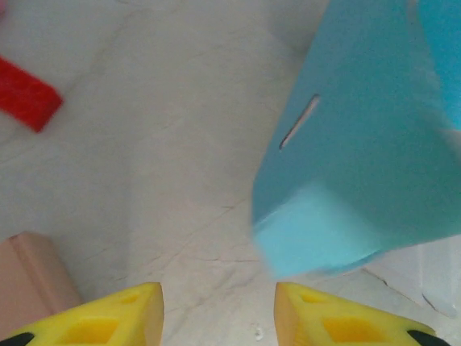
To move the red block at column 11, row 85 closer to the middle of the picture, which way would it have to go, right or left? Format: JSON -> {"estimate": "right"}
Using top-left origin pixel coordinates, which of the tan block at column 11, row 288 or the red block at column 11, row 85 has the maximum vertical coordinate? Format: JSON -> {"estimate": "the tan block"}
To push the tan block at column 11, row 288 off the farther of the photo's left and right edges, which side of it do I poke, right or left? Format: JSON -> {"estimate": "left"}
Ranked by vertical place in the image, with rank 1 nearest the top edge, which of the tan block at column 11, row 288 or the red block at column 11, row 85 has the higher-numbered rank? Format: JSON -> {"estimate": "the tan block"}
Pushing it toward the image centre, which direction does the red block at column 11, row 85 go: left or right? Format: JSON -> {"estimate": "right"}
